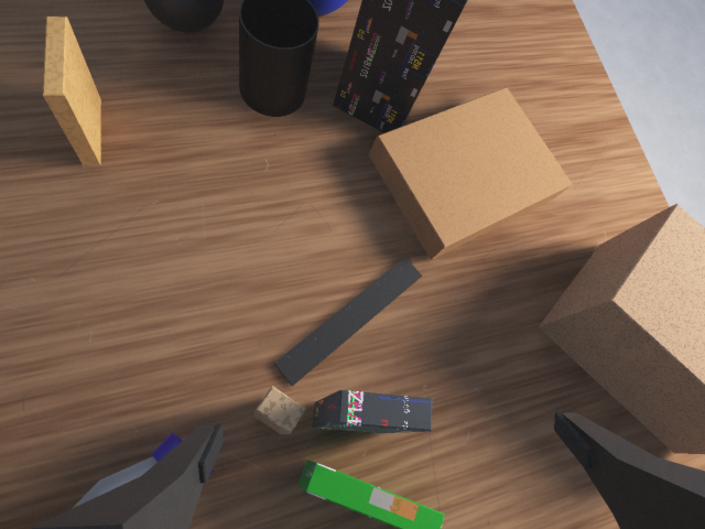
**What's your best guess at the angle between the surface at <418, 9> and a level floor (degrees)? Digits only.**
90

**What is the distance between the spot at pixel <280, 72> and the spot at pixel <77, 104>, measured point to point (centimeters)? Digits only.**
12

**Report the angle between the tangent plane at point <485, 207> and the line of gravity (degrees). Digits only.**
90

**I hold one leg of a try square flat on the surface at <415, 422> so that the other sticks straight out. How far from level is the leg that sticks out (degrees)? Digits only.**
88

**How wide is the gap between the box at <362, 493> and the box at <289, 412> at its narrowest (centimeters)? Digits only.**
2

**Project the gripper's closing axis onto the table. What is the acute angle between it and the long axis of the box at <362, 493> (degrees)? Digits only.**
22

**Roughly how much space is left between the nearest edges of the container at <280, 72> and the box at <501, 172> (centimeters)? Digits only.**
6

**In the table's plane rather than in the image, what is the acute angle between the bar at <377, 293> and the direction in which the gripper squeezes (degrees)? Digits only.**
39

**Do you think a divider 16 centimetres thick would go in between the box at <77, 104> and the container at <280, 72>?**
nope

